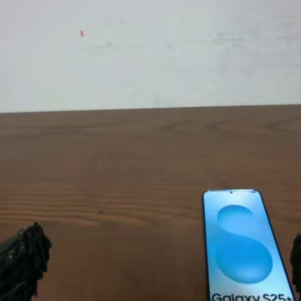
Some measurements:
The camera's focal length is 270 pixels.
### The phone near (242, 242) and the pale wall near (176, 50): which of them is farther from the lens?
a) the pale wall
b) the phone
a)

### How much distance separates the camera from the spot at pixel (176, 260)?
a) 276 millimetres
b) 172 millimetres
a)

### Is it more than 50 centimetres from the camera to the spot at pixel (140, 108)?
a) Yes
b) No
a)

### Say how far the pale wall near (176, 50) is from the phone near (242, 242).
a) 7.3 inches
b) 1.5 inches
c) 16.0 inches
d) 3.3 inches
c)

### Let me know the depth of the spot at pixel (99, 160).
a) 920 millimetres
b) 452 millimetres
b)

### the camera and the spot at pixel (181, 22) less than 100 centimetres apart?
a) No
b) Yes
b)

